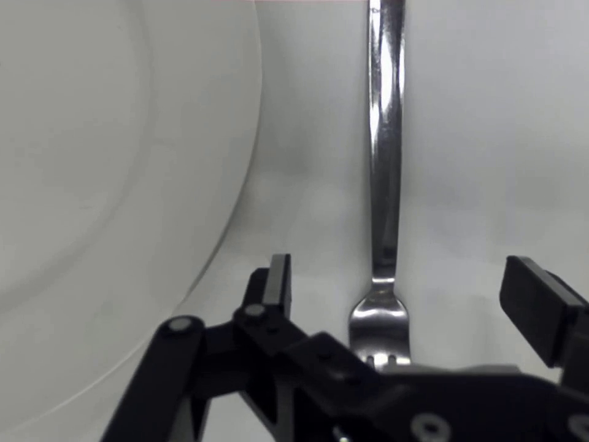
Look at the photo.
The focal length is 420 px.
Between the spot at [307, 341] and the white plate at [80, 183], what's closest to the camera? The spot at [307, 341].
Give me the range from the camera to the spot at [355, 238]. 17.4 cm.
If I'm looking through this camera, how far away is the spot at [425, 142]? 17.7 cm.
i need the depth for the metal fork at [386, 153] 17.4 cm.
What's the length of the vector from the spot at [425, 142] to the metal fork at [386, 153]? 1.8 cm.
